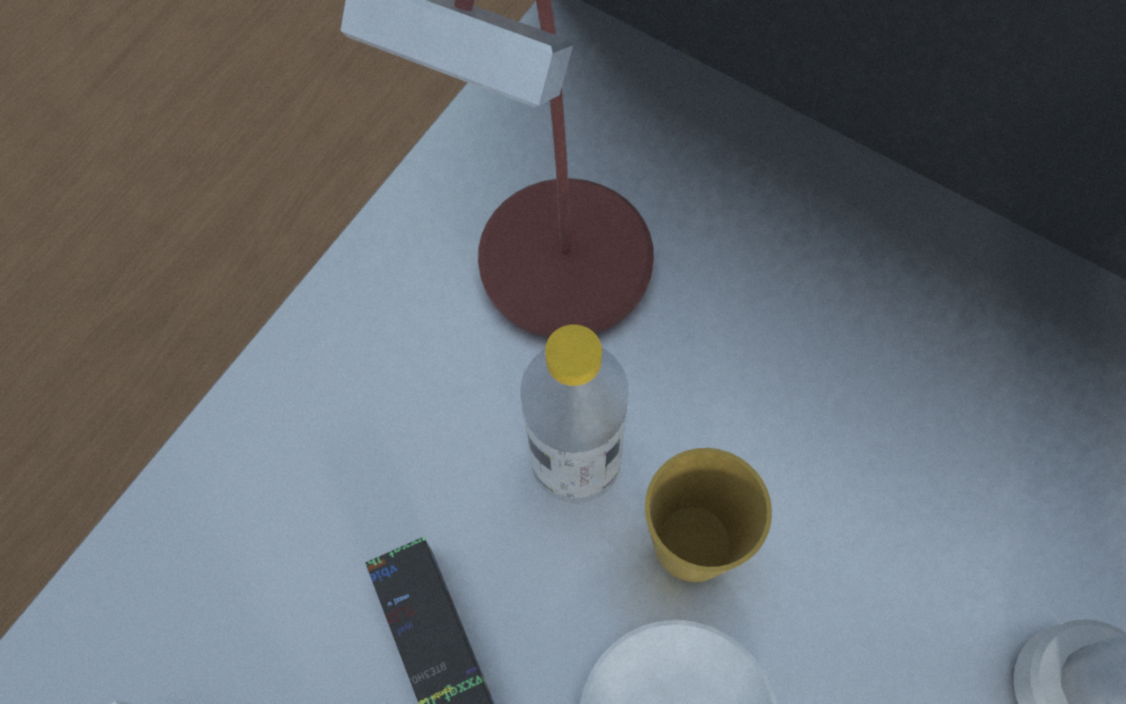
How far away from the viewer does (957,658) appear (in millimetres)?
682

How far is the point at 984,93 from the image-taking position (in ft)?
2.349

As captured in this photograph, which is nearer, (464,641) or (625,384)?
(625,384)

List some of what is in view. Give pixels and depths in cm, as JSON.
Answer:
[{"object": "cup", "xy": [706, 513], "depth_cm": 71.7}]

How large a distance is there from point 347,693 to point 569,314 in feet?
0.971

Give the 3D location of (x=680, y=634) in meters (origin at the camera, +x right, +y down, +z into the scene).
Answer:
(0.075, 0.180, 0.673)

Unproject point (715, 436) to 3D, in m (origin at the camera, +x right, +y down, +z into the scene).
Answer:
(0.107, 0.059, 0.742)

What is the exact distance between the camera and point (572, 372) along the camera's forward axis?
1.811 ft

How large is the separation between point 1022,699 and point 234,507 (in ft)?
1.736

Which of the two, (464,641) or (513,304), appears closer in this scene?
(464,641)

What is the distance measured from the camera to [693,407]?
2.463ft

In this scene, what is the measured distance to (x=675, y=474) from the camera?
658 millimetres

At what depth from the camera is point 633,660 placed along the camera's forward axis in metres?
0.674

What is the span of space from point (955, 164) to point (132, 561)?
0.653m

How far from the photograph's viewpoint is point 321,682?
0.683 m

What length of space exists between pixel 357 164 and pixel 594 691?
1.113 metres

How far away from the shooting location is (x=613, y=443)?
635 mm

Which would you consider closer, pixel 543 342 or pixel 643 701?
pixel 643 701
